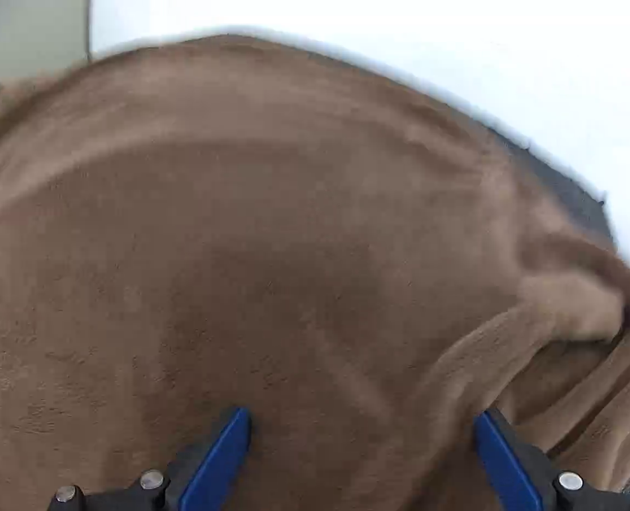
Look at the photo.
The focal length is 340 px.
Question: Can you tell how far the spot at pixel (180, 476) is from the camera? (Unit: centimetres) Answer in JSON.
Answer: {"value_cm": 6.8}

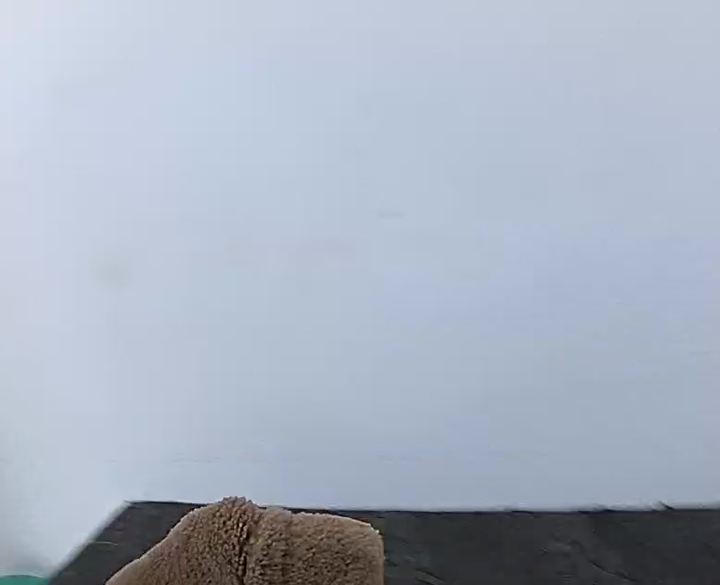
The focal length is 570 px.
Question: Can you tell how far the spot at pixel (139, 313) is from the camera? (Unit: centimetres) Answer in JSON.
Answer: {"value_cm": 52.7}

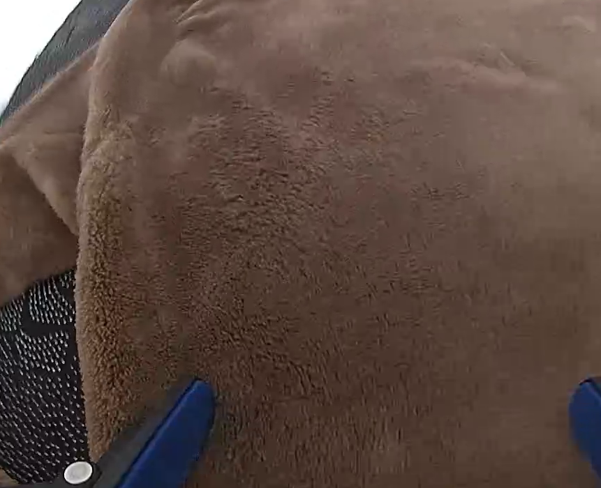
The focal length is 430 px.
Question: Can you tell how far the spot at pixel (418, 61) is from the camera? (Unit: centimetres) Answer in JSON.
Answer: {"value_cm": 16.8}

